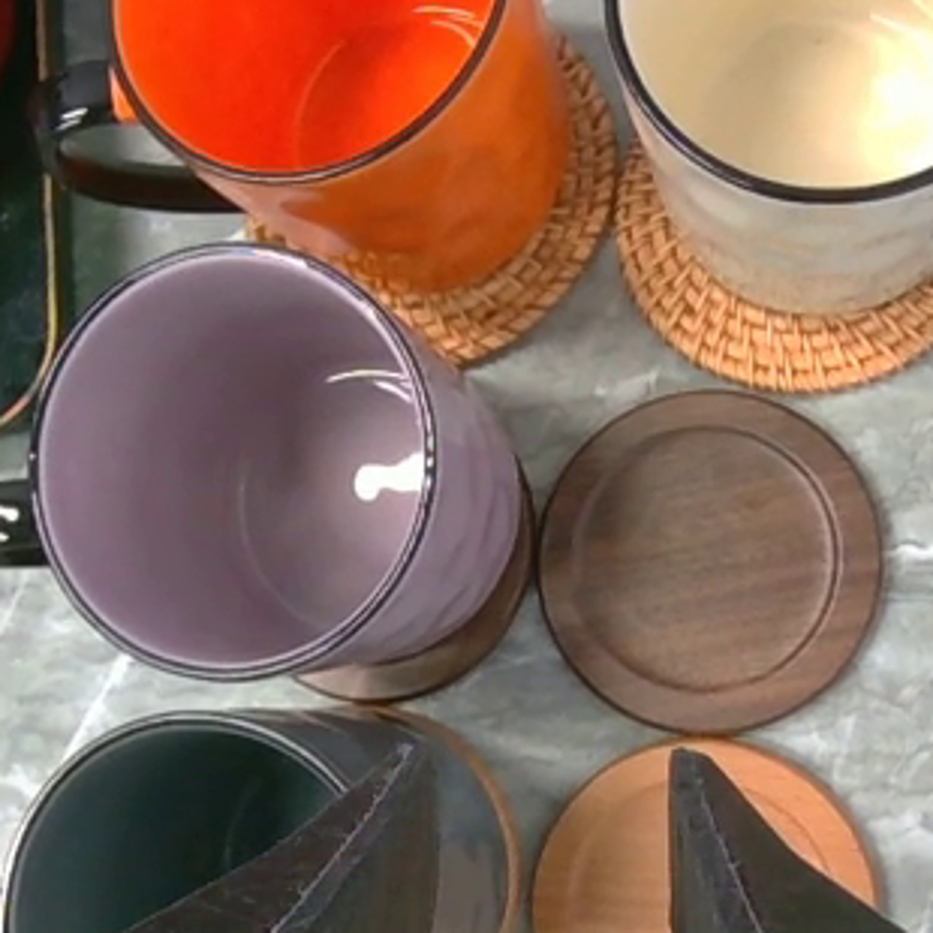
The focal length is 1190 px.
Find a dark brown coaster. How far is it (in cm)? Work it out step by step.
Location: (711, 537)
Endpoints: (540, 562), (883, 562)
Span in the image = 883 - 540 = 343 px
Physical span: about 8.9 cm
Distance from the camera = focal length * physical span / span in the image = 1190 * 8.9 / 343 = 30.9 cm
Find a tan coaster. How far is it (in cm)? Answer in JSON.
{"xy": [771, 350], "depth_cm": 30.7}
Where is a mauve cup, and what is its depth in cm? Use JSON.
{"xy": [272, 486], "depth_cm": 32.1}
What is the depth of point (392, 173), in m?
0.244
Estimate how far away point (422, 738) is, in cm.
30.7
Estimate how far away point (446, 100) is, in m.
0.233
